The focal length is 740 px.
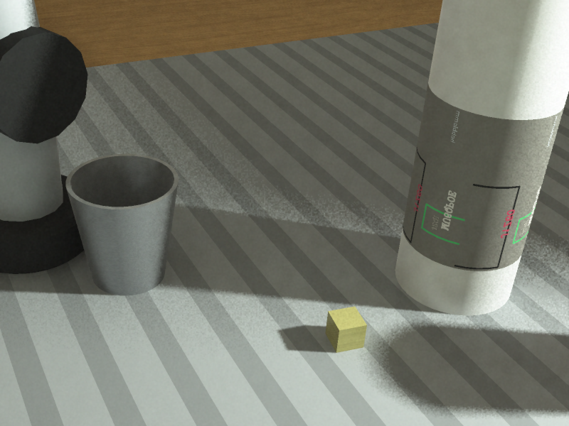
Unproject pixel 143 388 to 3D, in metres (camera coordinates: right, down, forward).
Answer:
(-0.087, 0.108, 0.456)

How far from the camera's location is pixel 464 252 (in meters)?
0.505

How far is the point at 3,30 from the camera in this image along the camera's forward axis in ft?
1.518

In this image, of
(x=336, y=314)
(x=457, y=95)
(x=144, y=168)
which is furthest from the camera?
(x=144, y=168)

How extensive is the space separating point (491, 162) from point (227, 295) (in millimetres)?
206

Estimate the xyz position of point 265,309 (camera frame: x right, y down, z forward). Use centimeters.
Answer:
(-1.3, 6.9, 52.5)

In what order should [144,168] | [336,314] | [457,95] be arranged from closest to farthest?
[457,95], [336,314], [144,168]

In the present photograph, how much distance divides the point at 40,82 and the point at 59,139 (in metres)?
0.246

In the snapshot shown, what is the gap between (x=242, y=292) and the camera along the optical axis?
54.0cm

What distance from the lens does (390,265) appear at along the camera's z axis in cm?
57.9

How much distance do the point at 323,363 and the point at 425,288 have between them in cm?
10.1

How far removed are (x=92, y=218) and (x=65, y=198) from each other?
0.308 ft

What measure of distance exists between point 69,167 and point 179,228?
142 millimetres

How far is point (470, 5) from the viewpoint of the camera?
430 millimetres

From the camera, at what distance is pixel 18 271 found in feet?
1.761

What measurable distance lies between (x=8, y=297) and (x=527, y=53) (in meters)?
0.377

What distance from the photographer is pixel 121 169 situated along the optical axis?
0.541 meters

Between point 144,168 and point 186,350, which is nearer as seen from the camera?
point 186,350

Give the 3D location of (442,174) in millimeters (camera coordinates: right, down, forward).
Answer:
(103, -25, 487)

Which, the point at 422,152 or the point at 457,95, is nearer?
the point at 457,95

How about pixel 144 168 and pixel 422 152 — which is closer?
pixel 422 152

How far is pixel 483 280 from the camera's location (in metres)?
0.517

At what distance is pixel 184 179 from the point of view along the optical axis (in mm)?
671
